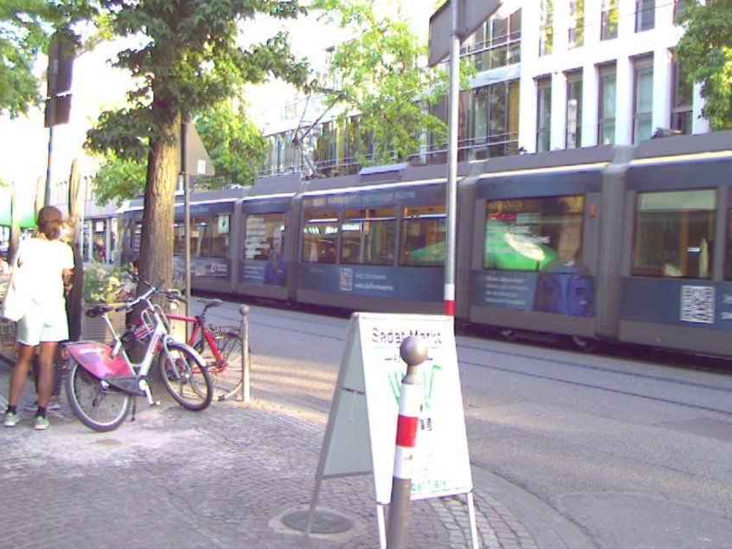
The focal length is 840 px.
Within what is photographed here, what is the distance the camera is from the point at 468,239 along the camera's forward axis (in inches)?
636

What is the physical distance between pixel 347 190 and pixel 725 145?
939 centimetres

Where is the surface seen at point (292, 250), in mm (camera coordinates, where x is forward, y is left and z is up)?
(21692, 1938, 590)

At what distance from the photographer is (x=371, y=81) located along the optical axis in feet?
94.2

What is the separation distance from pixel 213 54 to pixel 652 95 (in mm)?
20243

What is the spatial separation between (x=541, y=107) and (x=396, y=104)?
514cm

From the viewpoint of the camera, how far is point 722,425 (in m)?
7.95

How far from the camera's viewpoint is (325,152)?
40.6 metres

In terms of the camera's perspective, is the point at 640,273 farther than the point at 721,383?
Yes

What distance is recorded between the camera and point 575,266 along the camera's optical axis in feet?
46.1

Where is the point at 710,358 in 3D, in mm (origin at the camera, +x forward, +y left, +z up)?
(12891, -5078, -1181)

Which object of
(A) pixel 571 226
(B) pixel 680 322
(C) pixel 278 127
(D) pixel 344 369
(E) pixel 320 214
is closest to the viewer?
(D) pixel 344 369

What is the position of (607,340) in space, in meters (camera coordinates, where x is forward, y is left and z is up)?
(14.21, -3.94, -1.04)

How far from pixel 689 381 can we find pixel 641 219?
3194mm

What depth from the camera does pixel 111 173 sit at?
52.0m

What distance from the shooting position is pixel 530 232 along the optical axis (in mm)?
14818

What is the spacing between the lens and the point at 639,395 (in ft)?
30.3

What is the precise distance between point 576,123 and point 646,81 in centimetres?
281

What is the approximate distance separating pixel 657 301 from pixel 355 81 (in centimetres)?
1765

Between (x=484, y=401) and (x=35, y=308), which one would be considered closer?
(x=35, y=308)

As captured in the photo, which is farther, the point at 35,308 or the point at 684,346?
the point at 684,346

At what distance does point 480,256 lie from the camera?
15.8 meters

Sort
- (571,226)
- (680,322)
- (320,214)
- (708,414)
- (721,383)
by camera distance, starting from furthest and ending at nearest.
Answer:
(320,214) → (571,226) → (680,322) → (721,383) → (708,414)
